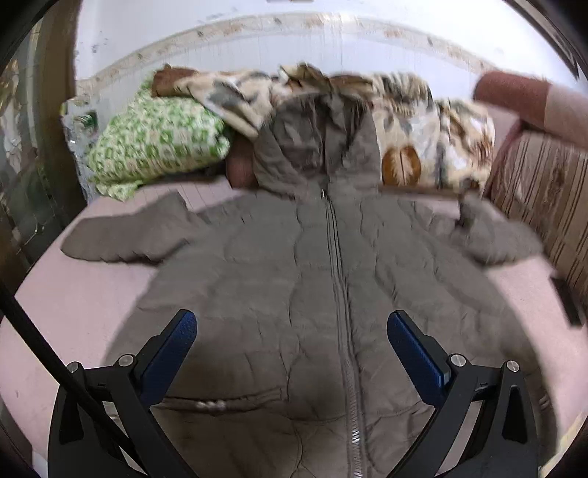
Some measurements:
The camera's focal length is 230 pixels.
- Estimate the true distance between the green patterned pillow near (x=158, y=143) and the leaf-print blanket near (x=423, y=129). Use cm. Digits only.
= 69.8
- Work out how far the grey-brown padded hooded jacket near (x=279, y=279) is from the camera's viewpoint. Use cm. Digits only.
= 27.3
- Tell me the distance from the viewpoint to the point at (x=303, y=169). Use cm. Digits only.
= 50.0
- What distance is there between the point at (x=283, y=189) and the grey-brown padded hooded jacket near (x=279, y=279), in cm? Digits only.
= 24.6
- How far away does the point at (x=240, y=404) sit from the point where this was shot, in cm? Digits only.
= 15.3
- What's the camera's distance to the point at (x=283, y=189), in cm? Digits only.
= 46.2
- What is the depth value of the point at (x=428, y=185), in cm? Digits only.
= 51.0
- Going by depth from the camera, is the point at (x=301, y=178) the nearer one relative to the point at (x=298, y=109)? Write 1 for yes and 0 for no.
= 0
